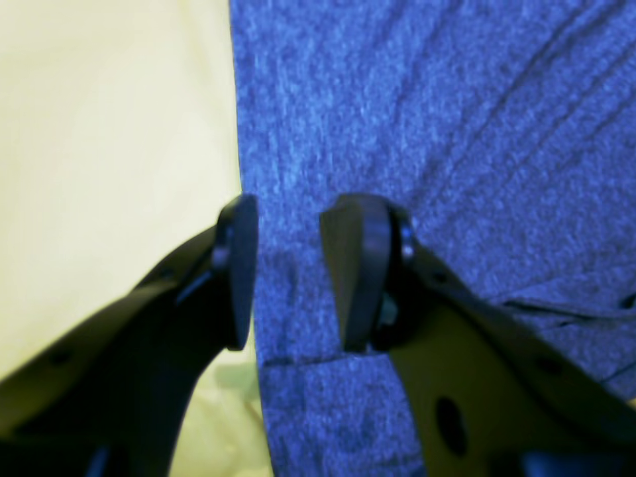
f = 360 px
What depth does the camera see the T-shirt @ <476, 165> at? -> ~201 mm
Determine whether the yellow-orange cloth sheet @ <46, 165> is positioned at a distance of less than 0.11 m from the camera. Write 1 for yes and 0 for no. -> 0
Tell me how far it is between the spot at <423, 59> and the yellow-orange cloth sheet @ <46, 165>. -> ~198 mm
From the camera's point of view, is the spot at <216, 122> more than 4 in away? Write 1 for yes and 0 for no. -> 1
